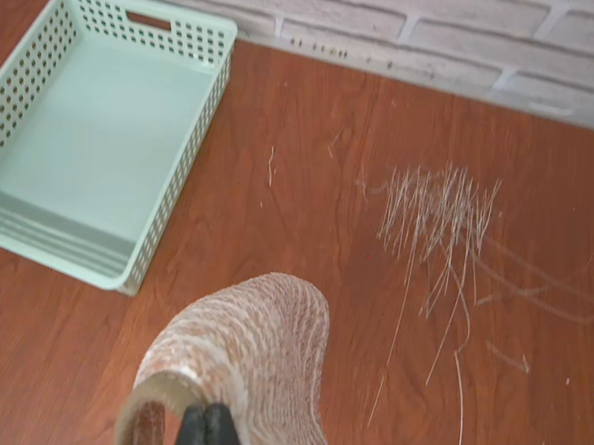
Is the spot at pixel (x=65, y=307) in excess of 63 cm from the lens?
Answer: No
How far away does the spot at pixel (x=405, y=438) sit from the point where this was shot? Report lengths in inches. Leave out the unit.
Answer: 17.1
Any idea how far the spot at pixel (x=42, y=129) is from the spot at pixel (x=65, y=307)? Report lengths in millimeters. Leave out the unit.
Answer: 243
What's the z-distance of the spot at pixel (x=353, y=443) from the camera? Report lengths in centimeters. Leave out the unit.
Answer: 42.5
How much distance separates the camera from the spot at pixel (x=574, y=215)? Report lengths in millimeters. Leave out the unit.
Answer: 555
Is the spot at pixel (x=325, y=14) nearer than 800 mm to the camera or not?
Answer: Yes
